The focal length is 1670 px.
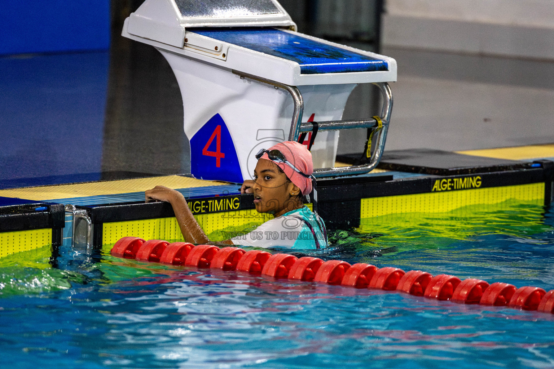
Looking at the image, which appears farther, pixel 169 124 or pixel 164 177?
pixel 169 124

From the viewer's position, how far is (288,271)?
888cm

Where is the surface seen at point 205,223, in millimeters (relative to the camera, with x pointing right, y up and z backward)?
(-469, -255, -10914)

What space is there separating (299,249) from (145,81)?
1580cm

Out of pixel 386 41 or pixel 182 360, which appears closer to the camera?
pixel 182 360

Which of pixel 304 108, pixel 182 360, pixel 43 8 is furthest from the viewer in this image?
pixel 43 8

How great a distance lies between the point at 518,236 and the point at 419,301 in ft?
10.5

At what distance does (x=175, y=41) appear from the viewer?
1134 cm

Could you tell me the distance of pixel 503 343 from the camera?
7.05 metres

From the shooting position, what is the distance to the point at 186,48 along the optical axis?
11312mm

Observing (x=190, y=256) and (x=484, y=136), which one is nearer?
(x=190, y=256)

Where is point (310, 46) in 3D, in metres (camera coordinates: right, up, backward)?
(0.24, 0.98, -11.80)

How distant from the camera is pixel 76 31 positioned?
96.7 feet

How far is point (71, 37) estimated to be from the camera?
2942cm

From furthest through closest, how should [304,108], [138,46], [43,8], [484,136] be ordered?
[138,46], [43,8], [484,136], [304,108]

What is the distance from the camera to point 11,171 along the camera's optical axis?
1249 cm

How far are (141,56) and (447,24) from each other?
7.27 metres

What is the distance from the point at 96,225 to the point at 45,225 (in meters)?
0.39

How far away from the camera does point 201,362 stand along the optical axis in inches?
256

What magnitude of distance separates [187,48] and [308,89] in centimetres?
86

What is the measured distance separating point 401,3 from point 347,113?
15896mm

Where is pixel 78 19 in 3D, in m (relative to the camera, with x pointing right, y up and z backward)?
(-3.44, 2.86, -29.03)

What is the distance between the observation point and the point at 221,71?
1137 cm
